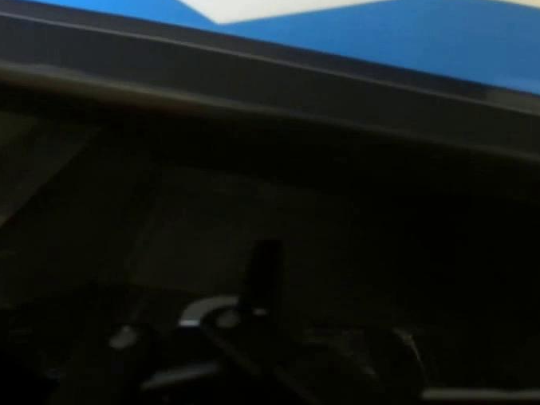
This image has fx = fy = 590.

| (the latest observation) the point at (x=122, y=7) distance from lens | 17.1 cm |
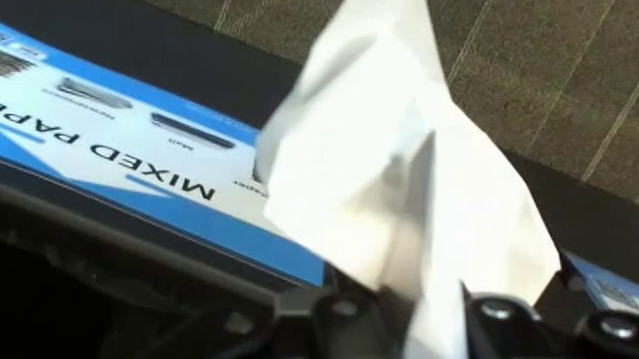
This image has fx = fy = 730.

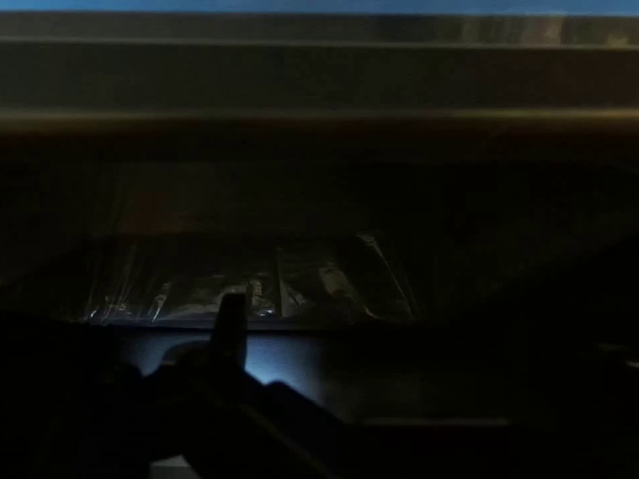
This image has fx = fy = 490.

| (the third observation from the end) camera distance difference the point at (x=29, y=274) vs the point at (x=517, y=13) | 21.1 cm |
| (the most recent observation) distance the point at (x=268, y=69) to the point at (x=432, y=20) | 3.6 cm |
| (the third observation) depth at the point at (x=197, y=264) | 46.3 cm |
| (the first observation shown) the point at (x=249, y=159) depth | 16.9 cm |
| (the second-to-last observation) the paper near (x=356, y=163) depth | 15.4 cm |
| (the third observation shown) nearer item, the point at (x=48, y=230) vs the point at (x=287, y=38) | the point at (x=287, y=38) |
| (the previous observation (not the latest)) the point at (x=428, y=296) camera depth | 13.5 cm |
